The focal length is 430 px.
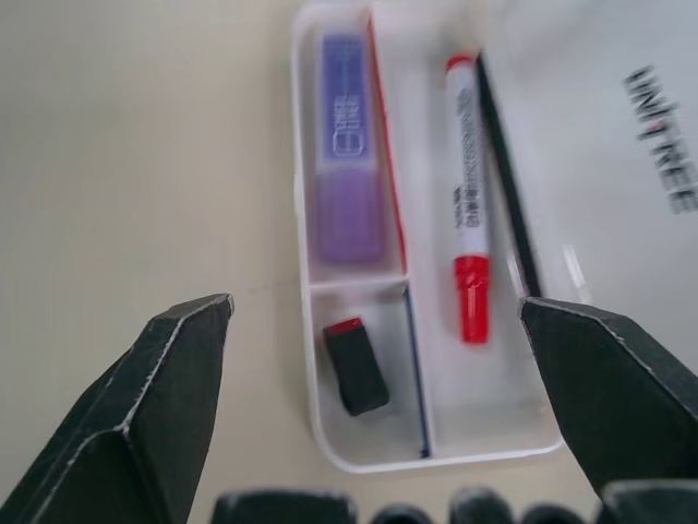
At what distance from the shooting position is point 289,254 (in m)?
0.17

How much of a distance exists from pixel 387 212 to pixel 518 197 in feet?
0.18

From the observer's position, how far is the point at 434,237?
0.17 meters

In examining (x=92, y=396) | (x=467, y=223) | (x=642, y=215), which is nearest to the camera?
(x=92, y=396)

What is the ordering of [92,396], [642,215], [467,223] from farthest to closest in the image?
[467,223], [642,215], [92,396]

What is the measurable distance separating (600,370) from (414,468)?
0.09 metres

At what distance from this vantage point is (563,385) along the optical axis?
0.277ft

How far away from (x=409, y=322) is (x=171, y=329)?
0.351ft

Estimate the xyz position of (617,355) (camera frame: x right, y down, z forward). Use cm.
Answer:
(4.4, 1.5, 6.8)

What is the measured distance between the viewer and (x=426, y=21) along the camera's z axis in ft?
0.69

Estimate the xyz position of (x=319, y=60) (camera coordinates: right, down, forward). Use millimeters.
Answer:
(-13, -92, 193)

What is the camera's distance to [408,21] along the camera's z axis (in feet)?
0.69

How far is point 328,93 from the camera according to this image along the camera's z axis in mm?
187

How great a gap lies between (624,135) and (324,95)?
0.12 m

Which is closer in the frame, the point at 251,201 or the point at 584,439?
the point at 584,439

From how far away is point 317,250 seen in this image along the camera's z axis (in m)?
0.17

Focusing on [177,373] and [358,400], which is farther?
[358,400]

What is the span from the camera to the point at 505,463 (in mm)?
148

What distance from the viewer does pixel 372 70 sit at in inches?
7.69

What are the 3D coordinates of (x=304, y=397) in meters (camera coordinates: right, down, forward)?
(-0.015, 0.049, 0.156)

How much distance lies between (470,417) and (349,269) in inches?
2.78

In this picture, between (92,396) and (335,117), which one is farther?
(335,117)

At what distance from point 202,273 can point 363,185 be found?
75 millimetres
